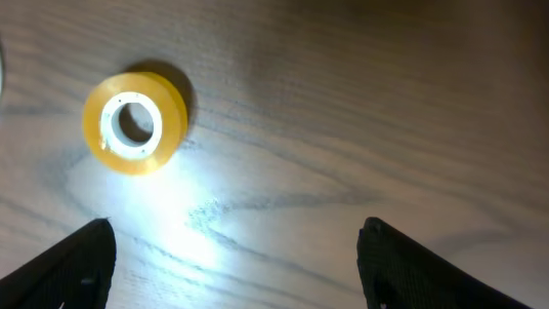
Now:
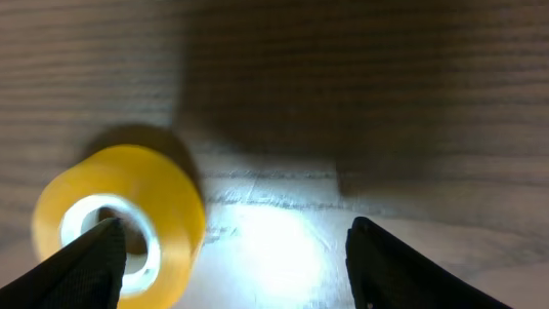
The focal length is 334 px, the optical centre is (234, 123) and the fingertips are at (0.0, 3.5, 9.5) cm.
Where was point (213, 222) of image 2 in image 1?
[190, 136]
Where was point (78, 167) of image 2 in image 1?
[125, 74]
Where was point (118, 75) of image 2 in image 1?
[165, 31]
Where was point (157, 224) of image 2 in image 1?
[163, 122]
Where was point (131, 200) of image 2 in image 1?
[154, 103]
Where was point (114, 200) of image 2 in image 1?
[144, 99]
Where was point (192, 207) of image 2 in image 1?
[183, 122]
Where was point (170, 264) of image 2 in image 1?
[161, 150]
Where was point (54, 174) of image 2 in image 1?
[101, 76]
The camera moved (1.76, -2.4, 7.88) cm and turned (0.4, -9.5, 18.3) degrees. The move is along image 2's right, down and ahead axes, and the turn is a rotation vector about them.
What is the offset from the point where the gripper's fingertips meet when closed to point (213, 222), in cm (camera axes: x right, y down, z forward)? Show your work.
Same point in image 1: (190, 136)
Lens distortion: small
Without the rotation = (190, 136) rotated by (-0.4, 9.5, -18.3) degrees = (251, 143)
Disparity in y = 143 − 222 = -79 px
Pixels from centre = 143 − 123 = 20 px
Depth = (focal length × move down − pixels from centre × move ahead) ÷ disparity = (334 × (-2.4) − 20 × 7.88) ÷ (-79) = (-801.6 − 157.6) ÷ (-79) = -959.2 ÷ (-79) = 12.1 cm
Right of the camera = (x − centre x) × depth ÷ focal length = (213 − 234) × 12.1 ÷ 334 = -0.8 cm
Down from the camera = (y − centre y) × depth ÷ focal length = (222 − 123) × 12.1 ÷ 334 = 3.6 cm
Offset = (right, down, depth) − fingertips = (-0.8, 3.6, 12.1) − (0.0, 3.5, 9.5) = (-0.8, 0.1, 2.6) cm
Between the fingers? no
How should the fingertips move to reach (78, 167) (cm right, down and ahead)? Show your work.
Same point in image 1: (125, 74)
Lens distortion: small
Without the rotation = (125, 74) rotated by (-0.4, 9.5, -18.3) degrees = (174, 105)
Disparity in x = 174 − 78 = 96 px
Pixels from centre = 174 − 234 = -60 px
Depth = (focal length × move right − pixels from centre × move ahead) ÷ disparity = (334 × 1.76 − (-60) × 7.88) ÷ 96 = (587.84 − (-472.8)) ÷ 96 = 1060.64 ÷ 96 = 11.0 cm
Right of the camera = (x − centre x) × depth ÷ focal length = (78 − 234) × 11.0 ÷ 334 = -5.1 cm
Down from the camera = (y − centre y) × depth ÷ focal length = (167 − 123) × 11.0 ÷ 334 = 1.4 cm
Offset = (right, down, depth) − fingertips = (-5.1, 1.4, 11.0) − (0.0, 3.5, 9.5) = (-5.1, -2.1, 1.5) cm
Between the fingers? no
